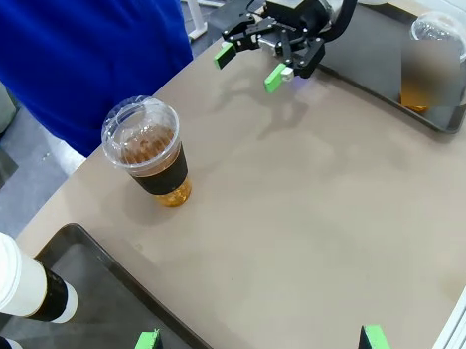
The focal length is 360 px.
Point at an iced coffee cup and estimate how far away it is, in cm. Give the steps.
Position in the image: (140, 128)
Opposite edges: (110, 160), (182, 146)
Size in pixels = sqrt((182 - 110)**2 + (160 - 146)**2) = 73 px
Physical size ~ 8.3 cm
Depth = focal length * physical size / size in pixels = 360 * 8.3 / 73 = 40.9 cm
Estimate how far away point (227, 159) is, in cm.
53.8
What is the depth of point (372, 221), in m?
0.485
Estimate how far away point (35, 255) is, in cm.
50.4
